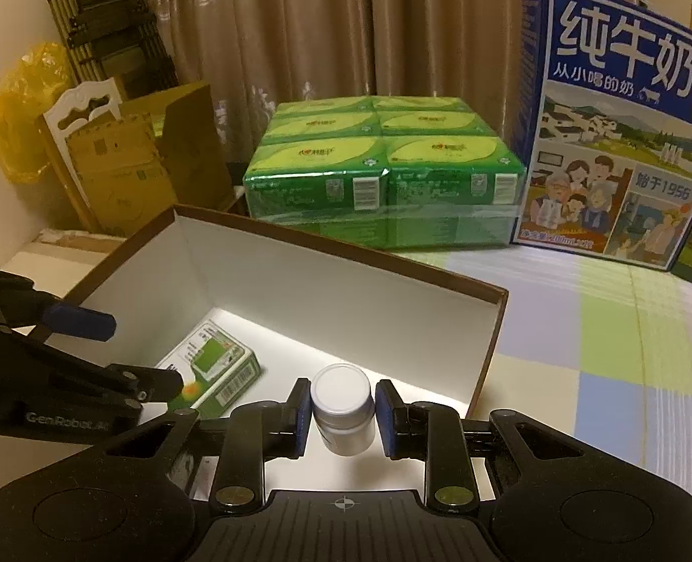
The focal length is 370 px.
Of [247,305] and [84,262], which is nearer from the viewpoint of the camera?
[247,305]

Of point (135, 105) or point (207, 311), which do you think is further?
point (135, 105)

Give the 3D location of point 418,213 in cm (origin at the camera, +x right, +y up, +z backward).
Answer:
(6.7, 6.4, -34.1)

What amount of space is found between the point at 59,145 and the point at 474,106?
4.478ft

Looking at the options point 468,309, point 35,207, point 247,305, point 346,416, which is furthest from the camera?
point 35,207

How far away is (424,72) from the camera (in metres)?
1.092

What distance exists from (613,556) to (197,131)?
106.7cm

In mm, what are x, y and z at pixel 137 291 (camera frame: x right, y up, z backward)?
(-159, -7, -254)

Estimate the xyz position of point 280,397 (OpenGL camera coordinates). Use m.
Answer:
(-0.050, -0.087, -0.270)

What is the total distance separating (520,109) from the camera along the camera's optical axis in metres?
0.326

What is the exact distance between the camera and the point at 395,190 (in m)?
0.328

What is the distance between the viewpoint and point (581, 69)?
9.22 inches

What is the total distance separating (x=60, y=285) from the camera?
0.834m

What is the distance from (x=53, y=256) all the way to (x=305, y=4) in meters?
1.201

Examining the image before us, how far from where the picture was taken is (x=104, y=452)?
0.061 m

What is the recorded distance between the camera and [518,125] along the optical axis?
1.121ft

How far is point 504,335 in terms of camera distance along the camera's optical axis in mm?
298

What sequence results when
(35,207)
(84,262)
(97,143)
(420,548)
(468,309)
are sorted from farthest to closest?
(35,207), (84,262), (97,143), (468,309), (420,548)

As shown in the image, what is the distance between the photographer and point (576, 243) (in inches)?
13.92

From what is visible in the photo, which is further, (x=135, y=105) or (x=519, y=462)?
(x=135, y=105)

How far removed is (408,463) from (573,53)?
348 millimetres

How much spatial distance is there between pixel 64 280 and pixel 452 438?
1.133 metres

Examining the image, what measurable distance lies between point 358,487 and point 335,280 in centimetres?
13.6
